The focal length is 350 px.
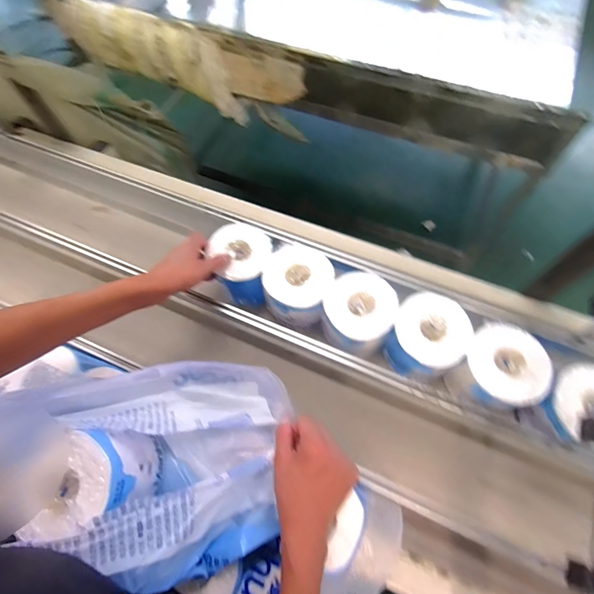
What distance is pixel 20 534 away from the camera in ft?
1.09

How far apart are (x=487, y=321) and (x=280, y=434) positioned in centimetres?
35.1

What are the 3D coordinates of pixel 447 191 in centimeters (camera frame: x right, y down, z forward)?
(94.0, -65.7, 216.2)

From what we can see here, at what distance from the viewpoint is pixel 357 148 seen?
2.30 m

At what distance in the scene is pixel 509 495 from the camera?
518 mm

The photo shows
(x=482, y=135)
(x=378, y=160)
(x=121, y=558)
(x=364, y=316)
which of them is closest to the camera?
(x=121, y=558)

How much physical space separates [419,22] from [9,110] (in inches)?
70.26

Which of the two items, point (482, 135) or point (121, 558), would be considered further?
point (482, 135)

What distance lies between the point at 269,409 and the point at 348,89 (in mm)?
1073

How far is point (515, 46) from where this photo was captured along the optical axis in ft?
4.59

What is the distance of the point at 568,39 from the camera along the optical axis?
140.4 centimetres

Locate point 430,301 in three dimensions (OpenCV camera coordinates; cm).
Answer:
(20.8, 0.7, 53.9)

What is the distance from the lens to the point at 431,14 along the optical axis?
165.0cm

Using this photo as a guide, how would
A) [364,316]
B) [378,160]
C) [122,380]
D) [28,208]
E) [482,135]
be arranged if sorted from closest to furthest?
[122,380] < [364,316] < [28,208] < [482,135] < [378,160]

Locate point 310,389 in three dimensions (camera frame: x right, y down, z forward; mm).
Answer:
(24, 169, 638)

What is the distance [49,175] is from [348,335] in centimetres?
81.3

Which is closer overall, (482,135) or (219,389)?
(219,389)

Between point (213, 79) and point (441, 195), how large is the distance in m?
1.55

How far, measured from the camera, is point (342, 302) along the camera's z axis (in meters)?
0.55

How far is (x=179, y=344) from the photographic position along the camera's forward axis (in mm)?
683

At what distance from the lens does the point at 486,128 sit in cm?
104.4

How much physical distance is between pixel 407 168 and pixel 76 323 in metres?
2.22

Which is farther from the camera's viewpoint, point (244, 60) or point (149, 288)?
point (244, 60)
